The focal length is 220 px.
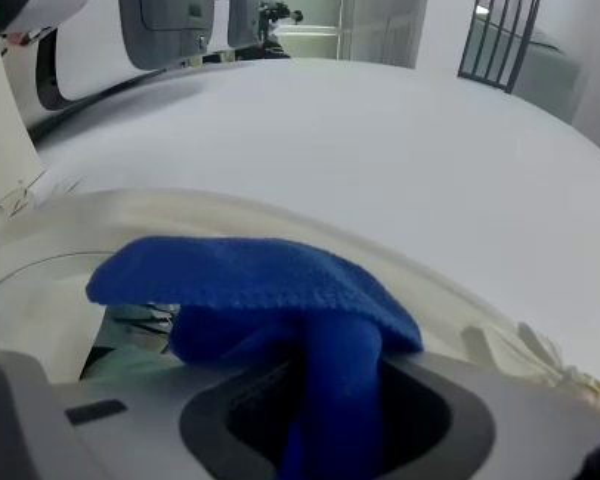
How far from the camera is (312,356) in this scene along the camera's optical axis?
0.081 metres

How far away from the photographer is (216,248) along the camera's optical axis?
0.350ft

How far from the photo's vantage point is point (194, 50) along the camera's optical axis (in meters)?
0.529

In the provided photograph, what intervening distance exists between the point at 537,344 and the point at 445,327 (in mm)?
50

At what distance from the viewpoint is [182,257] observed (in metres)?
0.104

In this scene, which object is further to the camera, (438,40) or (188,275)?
(438,40)

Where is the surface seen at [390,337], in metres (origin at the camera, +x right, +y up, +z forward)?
(0.039, -0.043, 0.088)

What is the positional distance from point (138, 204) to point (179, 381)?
153 millimetres

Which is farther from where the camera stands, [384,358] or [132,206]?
[132,206]

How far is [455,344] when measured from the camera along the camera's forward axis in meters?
0.078

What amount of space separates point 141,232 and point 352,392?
162mm

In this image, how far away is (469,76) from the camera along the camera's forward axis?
1.591 metres

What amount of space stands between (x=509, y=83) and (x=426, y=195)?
3.174 metres

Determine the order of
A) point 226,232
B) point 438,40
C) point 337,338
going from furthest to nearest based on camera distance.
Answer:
point 438,40 → point 226,232 → point 337,338

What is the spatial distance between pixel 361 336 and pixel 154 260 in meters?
0.099

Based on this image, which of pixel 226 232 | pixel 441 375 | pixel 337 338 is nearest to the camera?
pixel 441 375

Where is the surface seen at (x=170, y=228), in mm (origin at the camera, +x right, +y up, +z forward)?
(-86, 7, 142)

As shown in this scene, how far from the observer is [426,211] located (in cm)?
15.1

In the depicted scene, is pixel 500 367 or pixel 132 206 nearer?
pixel 500 367

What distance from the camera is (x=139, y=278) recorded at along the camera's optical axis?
9.4 cm

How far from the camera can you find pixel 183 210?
0.152m

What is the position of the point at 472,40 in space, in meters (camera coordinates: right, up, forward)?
(1.664, 2.075, 1.371)

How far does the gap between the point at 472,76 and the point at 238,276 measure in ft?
9.594
